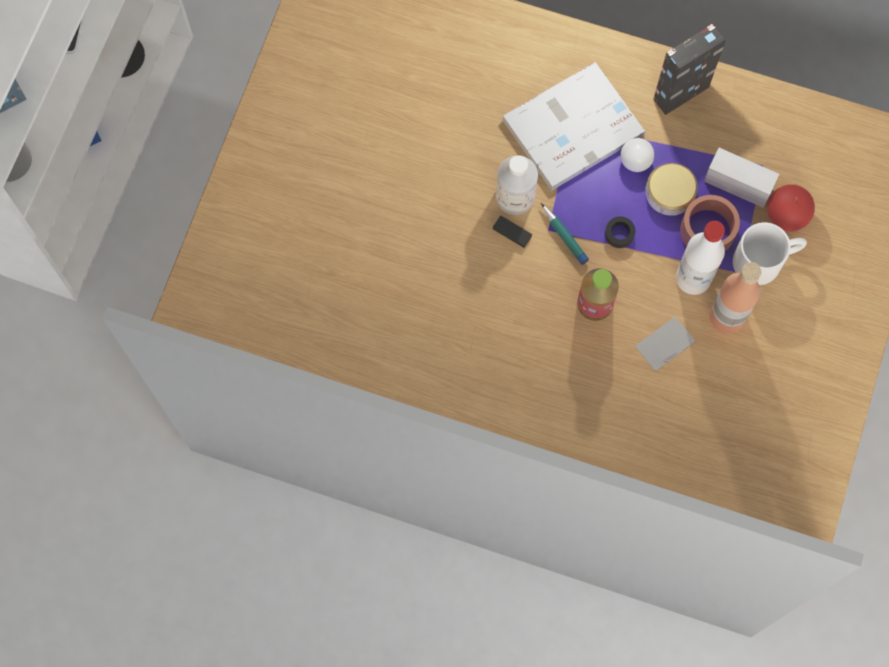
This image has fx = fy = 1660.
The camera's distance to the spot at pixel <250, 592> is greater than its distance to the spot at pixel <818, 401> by 0.60 m.
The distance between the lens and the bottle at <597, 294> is 2.67 m.
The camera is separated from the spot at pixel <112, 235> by 3.55 m.
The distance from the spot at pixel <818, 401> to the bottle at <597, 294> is 0.41 m.
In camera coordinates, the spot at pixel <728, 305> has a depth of 2.64 m.
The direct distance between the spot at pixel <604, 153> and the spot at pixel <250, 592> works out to 1.17 m.
